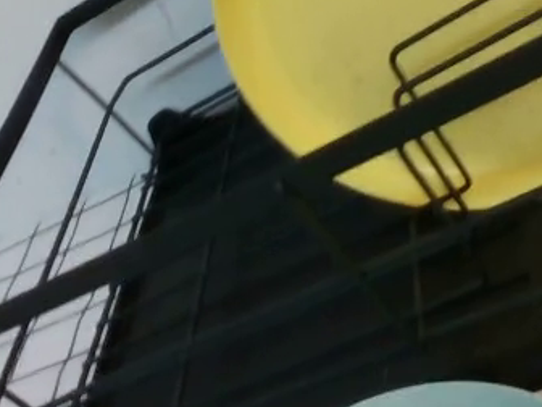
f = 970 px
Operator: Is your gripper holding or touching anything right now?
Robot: No gripper fingers can be made out in view, so I can't see it holding or touching anything.
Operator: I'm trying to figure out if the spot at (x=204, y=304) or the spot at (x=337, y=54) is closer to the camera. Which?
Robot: The spot at (x=337, y=54)
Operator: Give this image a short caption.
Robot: Yellow dish in a black wire rack
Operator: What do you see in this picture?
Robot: A blurry, tilted close-up shows a black wire rack with a yellow dish in it, a dark slatted area behind, and the edge of a pale blue object at the bottom.
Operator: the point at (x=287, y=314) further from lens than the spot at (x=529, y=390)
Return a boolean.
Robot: True
